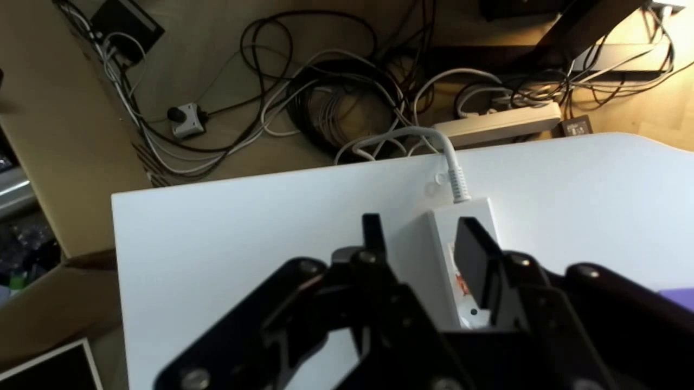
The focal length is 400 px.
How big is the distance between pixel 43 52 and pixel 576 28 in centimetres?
112.2

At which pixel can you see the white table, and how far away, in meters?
[227, 243], 0.379 meters

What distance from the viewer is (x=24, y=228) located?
80.3 cm

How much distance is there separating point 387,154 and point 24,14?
0.889 meters

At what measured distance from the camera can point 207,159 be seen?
116.2 cm

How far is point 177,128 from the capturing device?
3.667ft

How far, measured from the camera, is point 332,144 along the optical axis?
3.603 ft

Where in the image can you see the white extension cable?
[450, 222]

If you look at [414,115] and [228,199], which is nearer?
[228,199]

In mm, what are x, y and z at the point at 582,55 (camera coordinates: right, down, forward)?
(597, -364, 1020)

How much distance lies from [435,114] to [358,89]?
8.74 inches

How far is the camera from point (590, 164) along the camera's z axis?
1.119ft

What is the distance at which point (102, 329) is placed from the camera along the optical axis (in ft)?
3.452

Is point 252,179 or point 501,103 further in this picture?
point 501,103

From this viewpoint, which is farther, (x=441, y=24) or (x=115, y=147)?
(x=441, y=24)

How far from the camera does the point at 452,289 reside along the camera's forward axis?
12.60 inches

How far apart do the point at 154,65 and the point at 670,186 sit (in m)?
1.262

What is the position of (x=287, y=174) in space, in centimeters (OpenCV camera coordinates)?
(-5.8, -2.2, 37.2)

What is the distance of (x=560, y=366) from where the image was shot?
0.074 m
